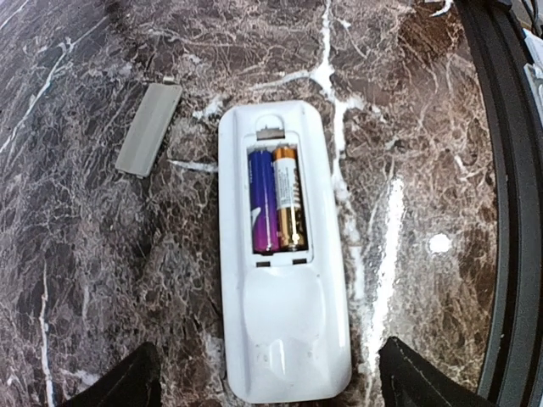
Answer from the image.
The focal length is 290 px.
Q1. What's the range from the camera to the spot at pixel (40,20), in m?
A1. about 0.225 m

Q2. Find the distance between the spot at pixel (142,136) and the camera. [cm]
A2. about 14.6 cm

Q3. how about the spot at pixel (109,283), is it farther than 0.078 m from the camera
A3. yep

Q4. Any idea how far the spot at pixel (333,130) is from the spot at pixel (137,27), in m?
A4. about 0.178 m

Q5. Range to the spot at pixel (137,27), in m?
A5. about 0.189 m

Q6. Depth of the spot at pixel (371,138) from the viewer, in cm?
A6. about 14.3 cm

